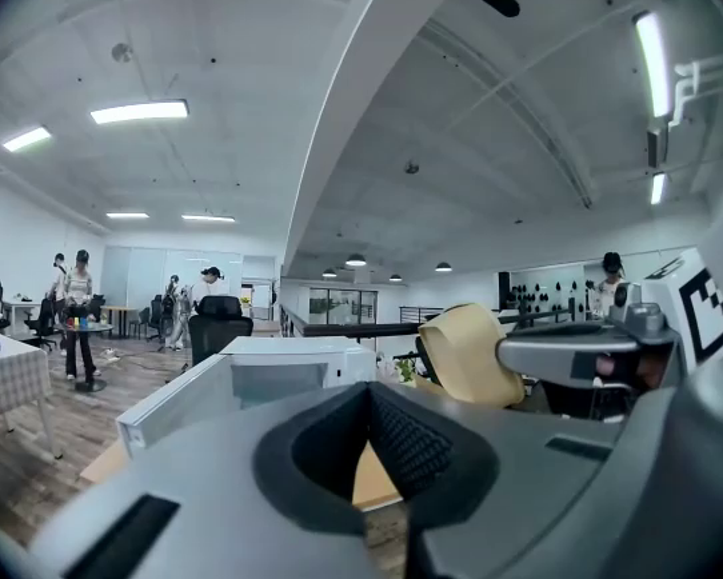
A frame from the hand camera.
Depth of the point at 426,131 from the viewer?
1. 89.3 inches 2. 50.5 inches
1
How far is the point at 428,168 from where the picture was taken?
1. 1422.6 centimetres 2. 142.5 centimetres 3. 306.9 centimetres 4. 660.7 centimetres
3
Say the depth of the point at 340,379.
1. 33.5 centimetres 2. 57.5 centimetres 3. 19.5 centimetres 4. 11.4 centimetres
2
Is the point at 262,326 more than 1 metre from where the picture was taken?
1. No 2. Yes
2
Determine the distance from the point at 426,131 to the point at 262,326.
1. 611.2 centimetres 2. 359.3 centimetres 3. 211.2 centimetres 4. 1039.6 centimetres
2
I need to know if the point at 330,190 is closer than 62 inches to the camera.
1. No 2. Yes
1
